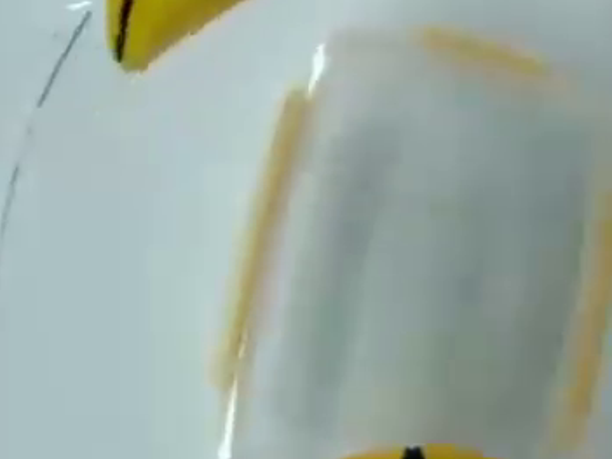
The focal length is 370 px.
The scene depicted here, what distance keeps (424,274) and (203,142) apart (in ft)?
0.507

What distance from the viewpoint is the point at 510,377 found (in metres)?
0.167

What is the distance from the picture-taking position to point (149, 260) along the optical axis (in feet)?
0.704

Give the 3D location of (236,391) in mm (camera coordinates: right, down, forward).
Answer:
(-43, 88, 192)

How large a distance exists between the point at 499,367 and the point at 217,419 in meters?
0.165

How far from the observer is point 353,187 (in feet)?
0.657

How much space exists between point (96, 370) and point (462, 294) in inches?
9.50

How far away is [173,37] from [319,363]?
164 mm

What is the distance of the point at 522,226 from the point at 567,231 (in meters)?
0.031

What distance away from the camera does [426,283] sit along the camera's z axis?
18.4 cm

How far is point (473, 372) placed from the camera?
17.1cm

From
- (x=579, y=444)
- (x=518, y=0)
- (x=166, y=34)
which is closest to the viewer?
(x=166, y=34)

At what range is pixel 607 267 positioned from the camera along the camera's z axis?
0.166 meters

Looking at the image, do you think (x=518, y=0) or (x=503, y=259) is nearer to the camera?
(x=503, y=259)

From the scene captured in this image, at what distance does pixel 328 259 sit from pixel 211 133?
4.26 inches

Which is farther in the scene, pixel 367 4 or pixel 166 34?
pixel 367 4

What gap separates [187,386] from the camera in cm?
19.8

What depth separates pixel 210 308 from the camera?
20.2cm

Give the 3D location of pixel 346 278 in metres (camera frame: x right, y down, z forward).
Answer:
(0.021, 0.026, 0.192)

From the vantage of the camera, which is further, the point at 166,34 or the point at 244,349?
the point at 244,349

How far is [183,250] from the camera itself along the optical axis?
21.1 cm

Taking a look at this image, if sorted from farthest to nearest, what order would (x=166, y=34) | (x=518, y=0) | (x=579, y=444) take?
(x=518, y=0) > (x=579, y=444) > (x=166, y=34)

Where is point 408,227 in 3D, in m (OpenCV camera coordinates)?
(0.054, -0.001, 0.191)
